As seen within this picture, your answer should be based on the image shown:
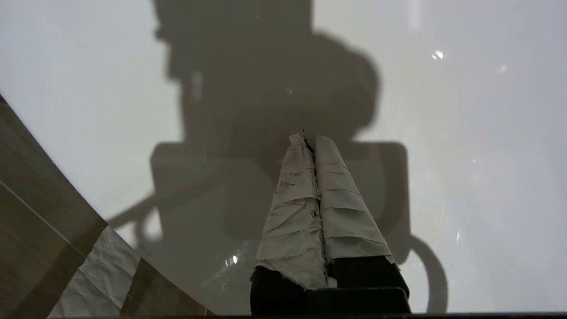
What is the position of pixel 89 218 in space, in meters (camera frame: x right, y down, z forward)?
(-0.401, 0.112, 0.591)

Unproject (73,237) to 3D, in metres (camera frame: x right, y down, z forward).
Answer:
(-0.393, 0.138, 0.534)

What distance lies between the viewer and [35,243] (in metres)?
0.463

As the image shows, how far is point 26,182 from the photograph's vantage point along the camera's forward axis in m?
0.491

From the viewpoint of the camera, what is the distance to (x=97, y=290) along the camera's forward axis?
41.2cm

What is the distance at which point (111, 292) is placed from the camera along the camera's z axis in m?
0.436

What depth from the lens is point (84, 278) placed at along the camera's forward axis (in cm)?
39.8

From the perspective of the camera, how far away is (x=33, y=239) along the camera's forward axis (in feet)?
1.517

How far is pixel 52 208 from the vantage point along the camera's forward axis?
517 mm

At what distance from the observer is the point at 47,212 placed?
1.653 ft

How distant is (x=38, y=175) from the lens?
1.698 ft
